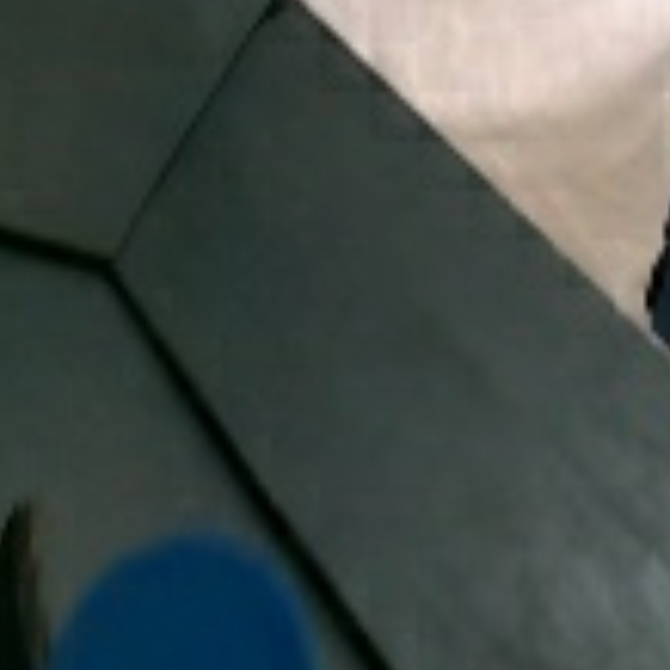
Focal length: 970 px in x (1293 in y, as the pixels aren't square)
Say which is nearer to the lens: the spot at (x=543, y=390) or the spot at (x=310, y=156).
the spot at (x=543, y=390)
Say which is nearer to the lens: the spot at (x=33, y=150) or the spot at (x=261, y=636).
the spot at (x=261, y=636)
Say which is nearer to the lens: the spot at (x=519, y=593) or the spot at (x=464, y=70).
the spot at (x=519, y=593)
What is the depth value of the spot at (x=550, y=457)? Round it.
0.47 m
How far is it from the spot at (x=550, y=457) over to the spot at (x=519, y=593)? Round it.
0.06 m
